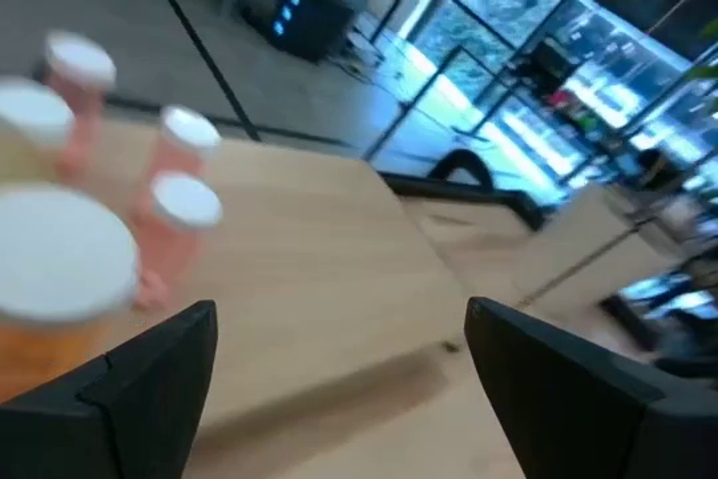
<question>Fingertips: closer than 52 mm to the orange bottle at (40, 300)?</question>
<answer>no</answer>
